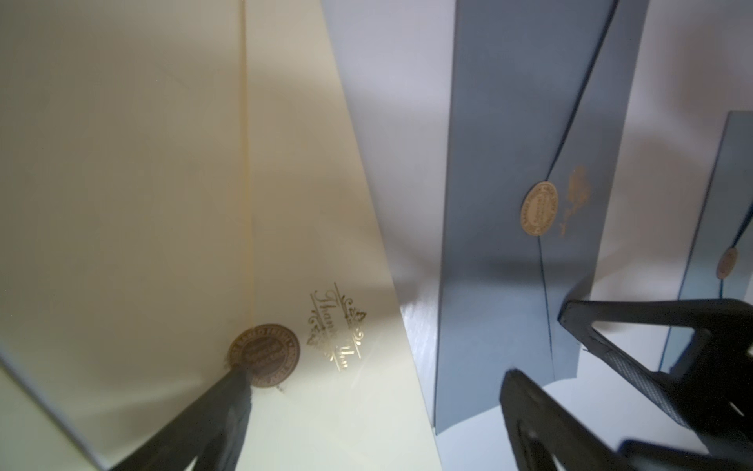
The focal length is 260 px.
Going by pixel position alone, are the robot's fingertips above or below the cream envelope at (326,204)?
below
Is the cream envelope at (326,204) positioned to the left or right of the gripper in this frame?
left
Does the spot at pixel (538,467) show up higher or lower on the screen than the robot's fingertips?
lower
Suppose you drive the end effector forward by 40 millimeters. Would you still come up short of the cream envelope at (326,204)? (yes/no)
no
